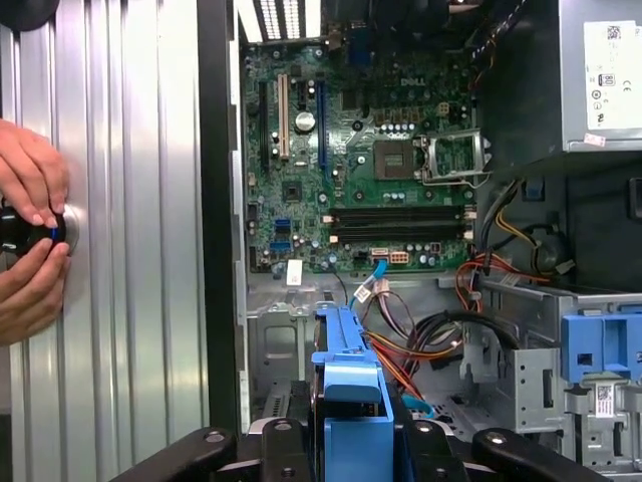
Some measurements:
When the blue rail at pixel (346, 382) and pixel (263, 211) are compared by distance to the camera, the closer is the blue rail at pixel (346, 382).
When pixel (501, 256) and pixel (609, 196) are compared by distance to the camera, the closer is pixel (609, 196).
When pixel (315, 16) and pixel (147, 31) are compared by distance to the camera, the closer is pixel (315, 16).
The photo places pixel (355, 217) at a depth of 41.9 cm.
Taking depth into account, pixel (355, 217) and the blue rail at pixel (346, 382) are 30.9 cm apart.
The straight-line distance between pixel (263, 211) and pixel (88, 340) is 24.6 cm.
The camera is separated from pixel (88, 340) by 44.1 cm.
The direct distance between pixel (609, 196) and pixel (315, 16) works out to 32.3 cm.
